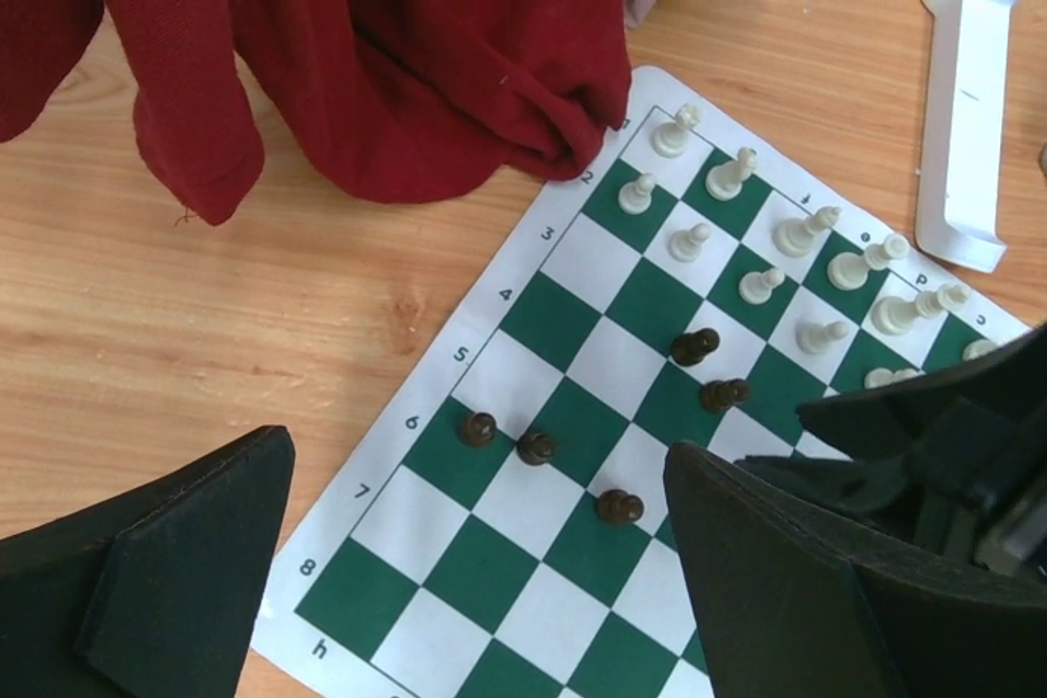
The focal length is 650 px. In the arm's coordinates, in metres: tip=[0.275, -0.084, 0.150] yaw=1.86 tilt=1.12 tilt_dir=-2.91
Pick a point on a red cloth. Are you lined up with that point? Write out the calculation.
Red cloth: pixel (428, 91)
Going straight down, the gripper lands at: (434, 488)
Gap right in the picture ≈ -0.011 m
Gap up in the picture ≈ 0.180 m
Picture right, in the arm's axes = (cos(yaw), sin(yaw)) = (cos(1.86), sin(1.86)) = (-0.285, 0.958)
Picture up, in the arm's axes = (-sin(yaw), cos(yaw)) = (-0.958, -0.285)
Move = gap right × picture right + gap up × picture up = -0.011 × (-0.285, 0.958) + 0.180 × (-0.958, -0.285) = (-0.169, -0.062) m
Goal = tip + move = (0.275, -0.084) + (-0.169, -0.062) = (0.106, -0.146) m
Distance to move = √((-0.169)² + (-0.062)²) = 0.180 m
Lined up (within 0.02 m)? 0.180 ≥ 0.02, so no
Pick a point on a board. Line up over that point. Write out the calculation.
Board: pixel (469, 608)
Going straight down, the gripper lands at: (434, 488)
Gap right in the picture ≈ 0.017 m
Gap up in the picture ≈ -0.049 m
Picture right, in the arm's axes = (cos(yaw), sin(yaw)) = (cos(1.86), sin(1.86)) = (-0.285, 0.958)
Picture up, in the arm's axes = (-sin(yaw), cos(yaw)) = (-0.958, -0.285)
Move = gap right × picture right + gap up × picture up = 0.017 × (-0.285, 0.958) + (-0.049) × (-0.958, -0.285) = (0.042, 0.030) m
Goal = tip + move = (0.275, -0.084) + (0.042, 0.030) = (0.317, -0.054) m
Distance to move = √(0.042² + 0.030²) = 0.052 m
Lined up before the move (within 0.02 m)? 0.052 ≥ 0.02, so no
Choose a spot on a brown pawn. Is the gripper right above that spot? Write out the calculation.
Brown pawn: pixel (722, 393)
Going straight down, the gripper lands at: (434, 488)
Gap right in the picture ≈ 0.126 m
Gap up in the picture ≈ 0.045 m
Picture right, in the arm's axes = (cos(yaw), sin(yaw)) = (cos(1.86), sin(1.86)) = (-0.285, 0.958)
Picture up, in the arm's axes = (-sin(yaw), cos(yaw)) = (-0.958, -0.285)
Move = gap right × picture right + gap up × picture up = 0.126 × (-0.285, 0.958) + 0.045 × (-0.958, -0.285) = (-0.079, 0.108) m
Goal = tip + move = (0.275, -0.084) + (-0.079, 0.108) = (0.196, 0.024) m
Distance to move = √((-0.079)² + 0.108²) = 0.134 m
Lined up (within 0.02 m)? 0.134 ≥ 0.02, so no
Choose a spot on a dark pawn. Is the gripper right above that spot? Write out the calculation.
Dark pawn: pixel (695, 343)
Going straight down, the gripper lands at: (434, 488)
Gap right in the picture ≈ 0.114 m
Gap up in the picture ≈ 0.066 m
Picture right, in the arm's axes = (cos(yaw), sin(yaw)) = (cos(1.86), sin(1.86)) = (-0.285, 0.958)
Picture up, in the arm's axes = (-sin(yaw), cos(yaw)) = (-0.958, -0.285)
Move = gap right × picture right + gap up × picture up = 0.114 × (-0.285, 0.958) + 0.066 × (-0.958, -0.285) = (-0.096, 0.090) m
Goal = tip + move = (0.275, -0.084) + (-0.096, 0.090) = (0.179, 0.006) m
Distance to move = √((-0.096)² + 0.090²) = 0.132 m
Lined up (within 0.02 m)? 0.132 ≥ 0.02, so no
